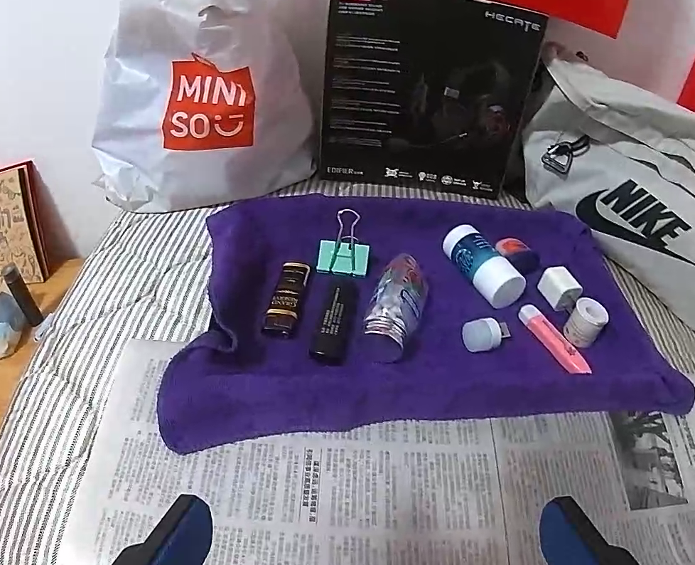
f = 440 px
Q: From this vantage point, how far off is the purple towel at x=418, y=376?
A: Approximately 25.4 centimetres.
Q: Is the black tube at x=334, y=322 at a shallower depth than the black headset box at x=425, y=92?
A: Yes
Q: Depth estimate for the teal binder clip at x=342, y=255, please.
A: 36.8 centimetres or so.
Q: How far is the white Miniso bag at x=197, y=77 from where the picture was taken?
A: The depth is 34.5 centimetres.
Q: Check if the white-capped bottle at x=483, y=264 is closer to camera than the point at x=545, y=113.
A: Yes
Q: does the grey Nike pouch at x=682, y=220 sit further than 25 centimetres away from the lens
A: Yes
